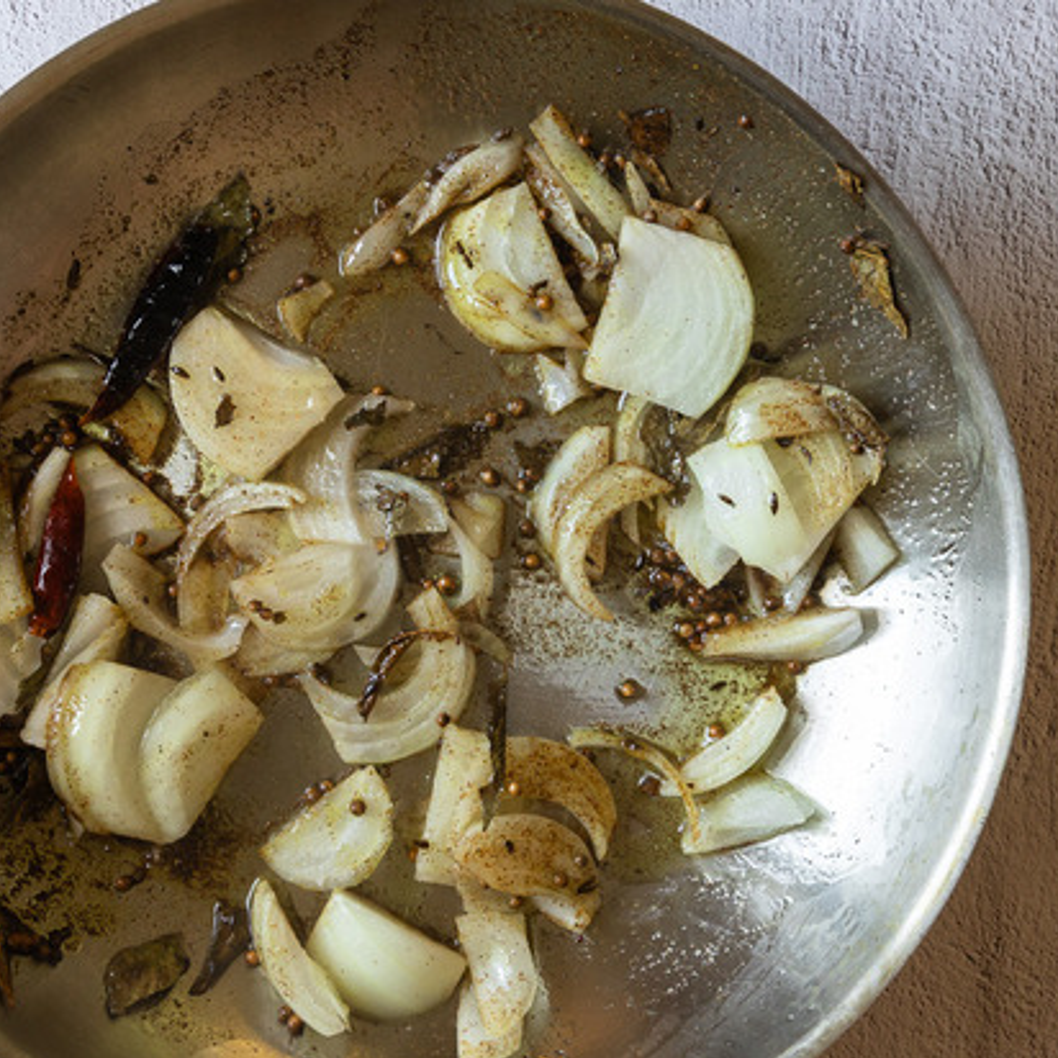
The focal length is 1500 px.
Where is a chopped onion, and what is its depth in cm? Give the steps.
Position in the image: (671, 319)
Edge pixels: (663, 404), (681, 232)
Size in pixels = sqrt((681 - 663)^2 + (404 - 232)^2) = 173 px
Physical size ≈ 3.6 cm
Distance = focal length * physical size / size in pixels = 1500 * 3.6 / 173 = 31.2 cm
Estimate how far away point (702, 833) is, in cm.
31.8
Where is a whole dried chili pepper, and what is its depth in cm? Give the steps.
Position in the image: (178, 291)
Edge pixels: (91, 419), (247, 186)
Size in pixels = sqrt((247 - 91)^2 + (419 - 186)^2) = 280 px
Physical size ≈ 5.9 cm
Distance = focal length * physical size / size in pixels = 1500 * 5.9 / 280 = 31.6 cm
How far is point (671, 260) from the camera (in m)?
0.308
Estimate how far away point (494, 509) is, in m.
0.319
